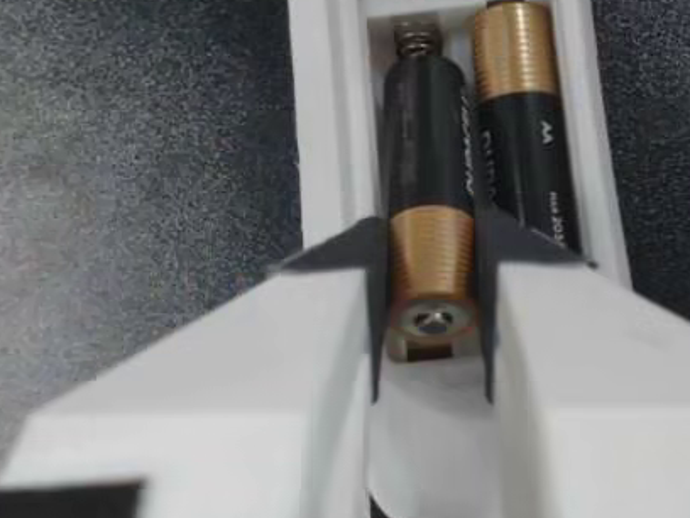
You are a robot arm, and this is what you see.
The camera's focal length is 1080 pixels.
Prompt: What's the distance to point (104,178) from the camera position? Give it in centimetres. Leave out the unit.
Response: 20.2

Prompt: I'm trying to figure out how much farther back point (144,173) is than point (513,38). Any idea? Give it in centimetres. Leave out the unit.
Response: 2.7

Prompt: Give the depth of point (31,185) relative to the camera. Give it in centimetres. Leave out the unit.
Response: 20.3

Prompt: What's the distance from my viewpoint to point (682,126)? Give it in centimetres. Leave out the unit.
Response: 19.2

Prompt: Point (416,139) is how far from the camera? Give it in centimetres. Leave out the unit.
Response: 15.6

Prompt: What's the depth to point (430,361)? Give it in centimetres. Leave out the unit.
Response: 16.4

